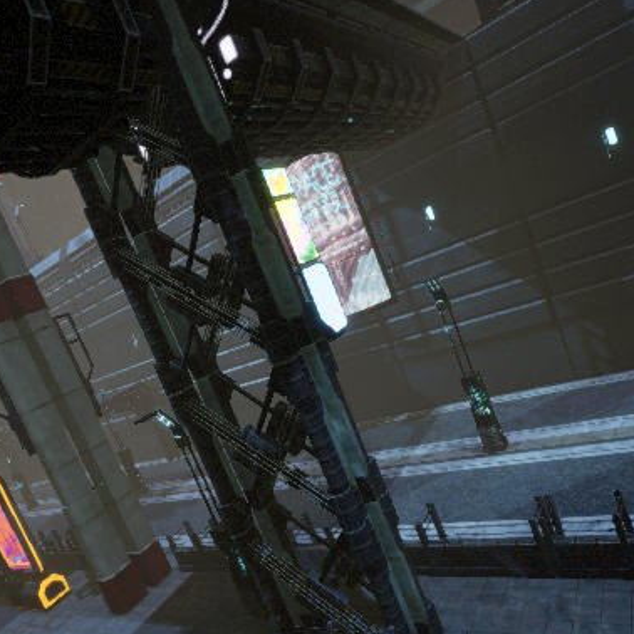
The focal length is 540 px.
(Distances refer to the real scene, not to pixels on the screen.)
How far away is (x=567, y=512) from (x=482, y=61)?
1398 cm

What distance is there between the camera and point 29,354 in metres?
14.4

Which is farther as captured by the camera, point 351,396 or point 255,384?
point 255,384

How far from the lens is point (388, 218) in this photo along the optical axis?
2133 cm

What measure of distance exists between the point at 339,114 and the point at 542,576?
1079 cm

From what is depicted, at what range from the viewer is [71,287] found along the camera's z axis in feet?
101

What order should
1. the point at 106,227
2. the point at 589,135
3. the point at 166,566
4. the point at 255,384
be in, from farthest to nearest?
the point at 255,384, the point at 589,135, the point at 166,566, the point at 106,227

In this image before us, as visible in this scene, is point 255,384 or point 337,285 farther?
point 255,384

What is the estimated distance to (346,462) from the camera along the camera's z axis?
28.9ft

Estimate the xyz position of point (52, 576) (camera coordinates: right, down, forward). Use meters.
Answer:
(-9.08, 8.90, 16.79)

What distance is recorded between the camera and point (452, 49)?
18.8 metres

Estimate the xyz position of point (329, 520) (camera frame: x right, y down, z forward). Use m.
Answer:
(0.34, 6.20, 15.83)

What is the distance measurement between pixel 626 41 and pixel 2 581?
2740 cm

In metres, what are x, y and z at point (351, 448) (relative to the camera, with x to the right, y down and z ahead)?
(0.56, 2.30, 9.18)

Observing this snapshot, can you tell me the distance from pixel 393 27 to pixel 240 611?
51.2 ft

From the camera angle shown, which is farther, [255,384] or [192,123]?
[255,384]

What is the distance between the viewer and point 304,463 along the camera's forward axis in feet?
70.3

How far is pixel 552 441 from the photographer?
15.8 meters

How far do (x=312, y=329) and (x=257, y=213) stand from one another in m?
2.10

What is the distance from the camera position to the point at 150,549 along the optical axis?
1567 centimetres

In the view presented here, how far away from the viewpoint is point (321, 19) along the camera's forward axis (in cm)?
1144

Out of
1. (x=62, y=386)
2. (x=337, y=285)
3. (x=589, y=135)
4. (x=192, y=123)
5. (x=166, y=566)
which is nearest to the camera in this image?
(x=192, y=123)

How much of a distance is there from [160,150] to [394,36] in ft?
31.0
